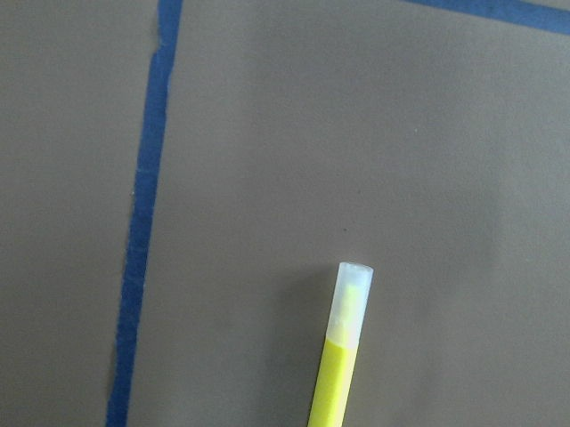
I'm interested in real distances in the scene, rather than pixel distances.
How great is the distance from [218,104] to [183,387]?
0.135m

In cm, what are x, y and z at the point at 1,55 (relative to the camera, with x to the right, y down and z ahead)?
(-12.2, -6.7, 17.6)

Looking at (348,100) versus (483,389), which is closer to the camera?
(348,100)

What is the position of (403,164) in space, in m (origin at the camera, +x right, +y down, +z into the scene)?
(0.054, -0.022, 0.191)

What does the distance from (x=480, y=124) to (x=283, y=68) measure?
0.094 metres

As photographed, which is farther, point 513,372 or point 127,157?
point 513,372

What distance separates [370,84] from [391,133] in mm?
24

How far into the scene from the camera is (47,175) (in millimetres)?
183

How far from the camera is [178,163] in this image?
0.185 metres

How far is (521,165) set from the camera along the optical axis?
0.635ft

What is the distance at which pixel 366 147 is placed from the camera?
189 millimetres

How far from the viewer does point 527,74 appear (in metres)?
0.188

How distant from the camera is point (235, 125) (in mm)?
185

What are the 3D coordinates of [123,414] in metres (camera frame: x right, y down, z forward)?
(-0.079, 0.098, 0.199)

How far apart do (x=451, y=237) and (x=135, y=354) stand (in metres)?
0.160

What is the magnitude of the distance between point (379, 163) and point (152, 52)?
0.112 metres

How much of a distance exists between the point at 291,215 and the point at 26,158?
0.120 m

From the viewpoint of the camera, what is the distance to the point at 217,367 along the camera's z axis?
0.198 metres

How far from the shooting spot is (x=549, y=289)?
0.202 m

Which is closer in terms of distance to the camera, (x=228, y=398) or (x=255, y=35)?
(x=255, y=35)

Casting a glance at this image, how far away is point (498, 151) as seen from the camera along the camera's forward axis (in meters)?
0.192
